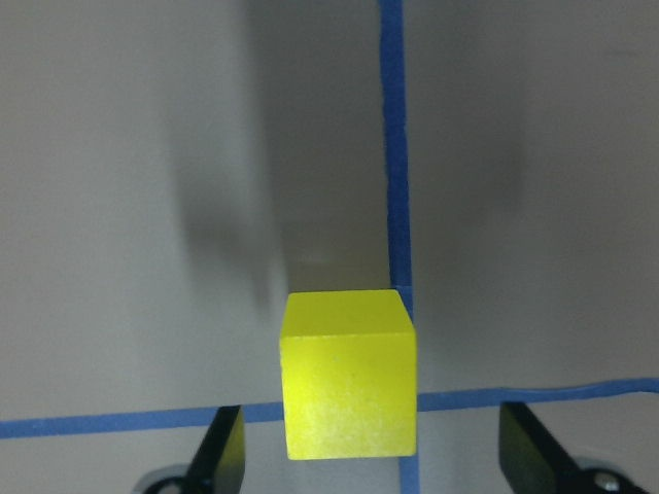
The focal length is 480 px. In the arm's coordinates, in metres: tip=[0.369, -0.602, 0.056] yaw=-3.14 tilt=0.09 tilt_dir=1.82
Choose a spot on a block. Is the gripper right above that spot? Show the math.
Block: at (351, 385)
Going straight down, the gripper lands at: (365, 395)
Error right in the picture ≈ -0.005 m
Error up in the picture ≈ 0.004 m
Picture right, in the arm's axes = (cos(yaw), sin(yaw)) = (cos(-3.14), sin(-3.14)) = (-1.000, -0.002)
Picture up, in the arm's axes = (-sin(yaw), cos(yaw)) = (0.002, -1.000)
Move = error right × picture right + error up × picture up = -0.005 × (-1.000, -0.002) + 0.004 × (0.002, -1.000) = (0.005, -0.004) m
New position = tip + move = (0.369, -0.602) + (0.005, -0.004) = (0.374, -0.606) m
Distance to move = √(0.005² + (-0.004)²) = 0.006 m
Lined up (within 0.02 m)? 0.006 < 0.02, so yes
